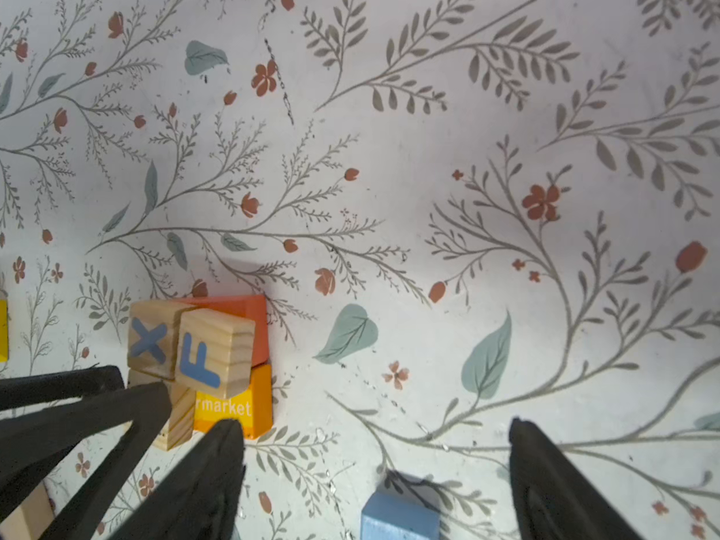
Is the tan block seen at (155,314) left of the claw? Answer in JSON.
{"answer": true}
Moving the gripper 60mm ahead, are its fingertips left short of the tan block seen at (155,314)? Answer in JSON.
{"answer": true}
